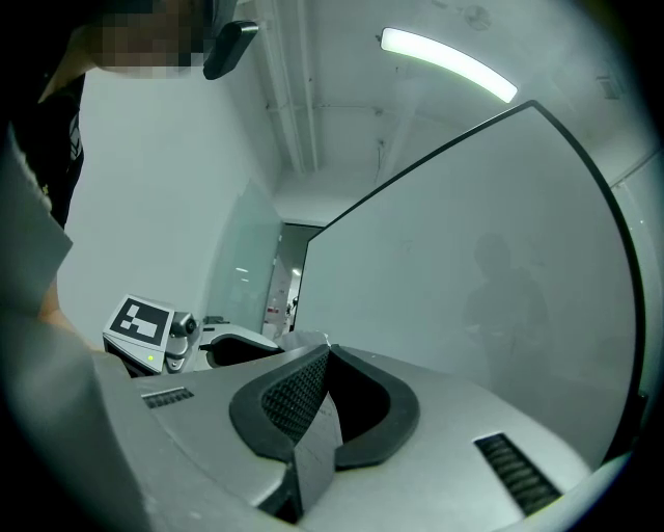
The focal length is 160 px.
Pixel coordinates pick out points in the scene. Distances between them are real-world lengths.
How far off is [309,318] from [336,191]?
206.8 cm

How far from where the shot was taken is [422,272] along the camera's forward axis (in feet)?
1.02

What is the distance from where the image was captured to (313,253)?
0.89 m

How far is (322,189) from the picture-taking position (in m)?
2.27

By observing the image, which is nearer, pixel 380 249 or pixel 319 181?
pixel 380 249

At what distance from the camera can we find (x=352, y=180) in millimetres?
2349

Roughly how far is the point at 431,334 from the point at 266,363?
30.2cm

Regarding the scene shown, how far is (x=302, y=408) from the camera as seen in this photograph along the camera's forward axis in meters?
0.07

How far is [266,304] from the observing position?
185.4cm

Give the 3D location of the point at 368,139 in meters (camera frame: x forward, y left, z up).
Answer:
(1.955, -0.542, 1.871)

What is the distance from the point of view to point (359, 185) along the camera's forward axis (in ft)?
7.60

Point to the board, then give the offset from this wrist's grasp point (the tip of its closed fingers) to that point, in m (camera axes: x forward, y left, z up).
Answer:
(468,260), offset (0.126, -0.254, 0.061)

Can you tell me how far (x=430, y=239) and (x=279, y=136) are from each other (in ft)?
8.63

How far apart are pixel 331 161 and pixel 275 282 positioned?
7.035 ft

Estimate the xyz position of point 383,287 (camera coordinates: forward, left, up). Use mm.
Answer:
(400, -134, -60)

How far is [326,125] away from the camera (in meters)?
1.80

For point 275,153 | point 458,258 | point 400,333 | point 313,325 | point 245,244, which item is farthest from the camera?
point 275,153

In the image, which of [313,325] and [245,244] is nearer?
[313,325]
